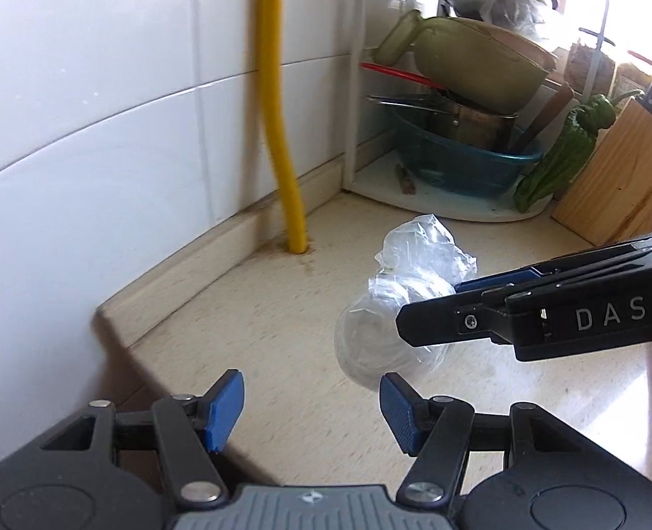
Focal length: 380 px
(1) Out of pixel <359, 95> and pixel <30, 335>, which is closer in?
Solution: Pixel <30, 335>.
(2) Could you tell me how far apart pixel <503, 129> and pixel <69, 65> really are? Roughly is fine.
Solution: 18 inches.
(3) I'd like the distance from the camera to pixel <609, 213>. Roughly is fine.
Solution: 16 inches.
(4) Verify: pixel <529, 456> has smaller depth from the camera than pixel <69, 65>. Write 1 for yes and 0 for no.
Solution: 1
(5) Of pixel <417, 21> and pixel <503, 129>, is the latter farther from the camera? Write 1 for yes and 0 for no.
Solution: 1
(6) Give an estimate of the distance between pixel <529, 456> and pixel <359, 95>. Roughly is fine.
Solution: 15 inches.
